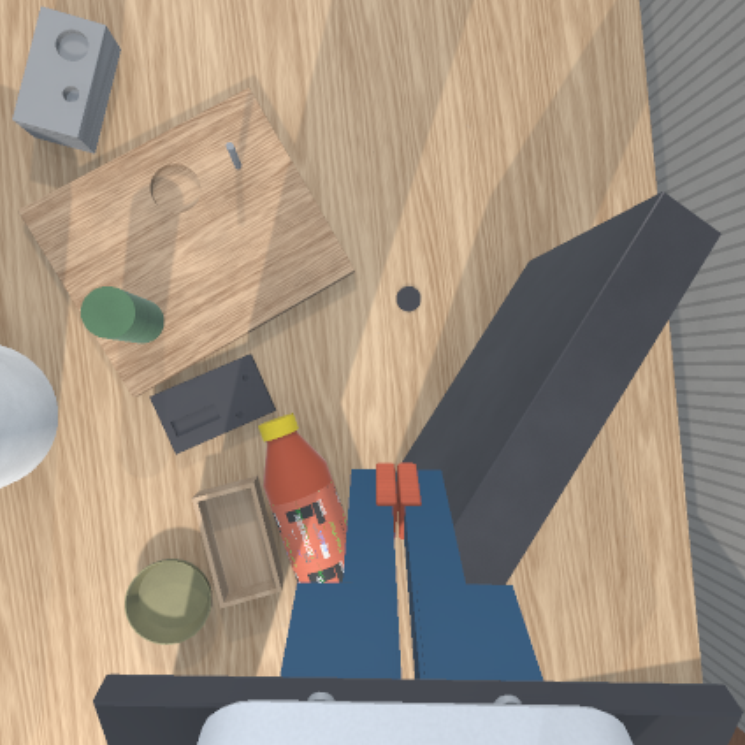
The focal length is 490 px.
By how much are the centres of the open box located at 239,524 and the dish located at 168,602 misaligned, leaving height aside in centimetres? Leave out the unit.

7

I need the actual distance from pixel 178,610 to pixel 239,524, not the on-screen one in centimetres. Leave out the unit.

9

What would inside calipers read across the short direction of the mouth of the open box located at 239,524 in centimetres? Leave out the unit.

4

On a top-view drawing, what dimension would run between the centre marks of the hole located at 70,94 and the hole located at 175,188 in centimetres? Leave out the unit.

10

